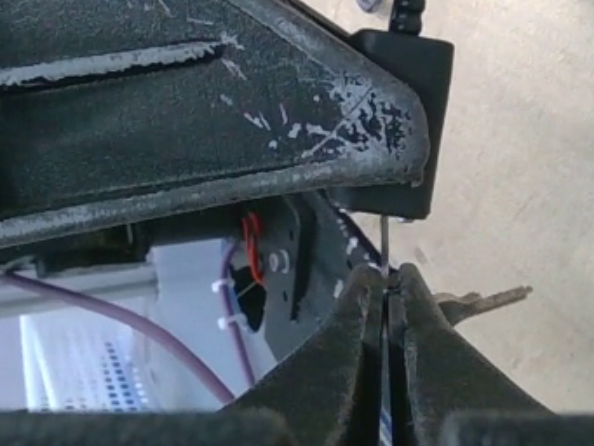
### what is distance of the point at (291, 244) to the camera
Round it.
About 40 cm.

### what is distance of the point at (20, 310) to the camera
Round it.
About 76 cm.

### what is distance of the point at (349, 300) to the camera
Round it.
About 12 cm.

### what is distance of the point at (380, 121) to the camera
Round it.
About 12 cm.

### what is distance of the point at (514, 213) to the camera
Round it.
About 24 cm.

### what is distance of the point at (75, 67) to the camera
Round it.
About 12 cm.

